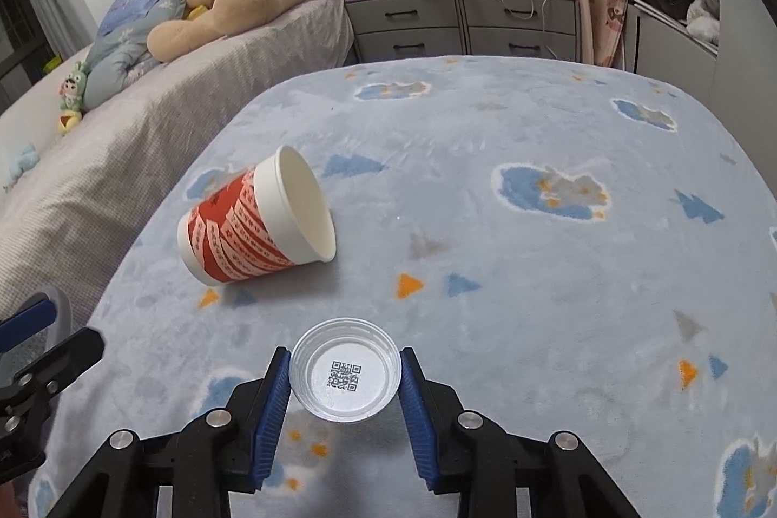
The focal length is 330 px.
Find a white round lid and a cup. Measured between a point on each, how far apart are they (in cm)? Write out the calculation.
White round lid: pixel (345, 364), depth: about 12.5 cm
Cup: pixel (267, 222), depth: about 16.0 cm
Offset across the image: about 7.1 cm
Depth offset = 16.0 - 12.5 = 3.5 cm
Straight-line distance = sqrt(offset across the image^2 + depth offset^2) = sqrt(7.1^2 + 3.5^2) = 7.9 cm
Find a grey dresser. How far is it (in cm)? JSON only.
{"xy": [402, 24], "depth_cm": 103.8}
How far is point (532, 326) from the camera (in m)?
0.144
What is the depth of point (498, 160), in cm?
22.0
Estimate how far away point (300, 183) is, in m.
0.187
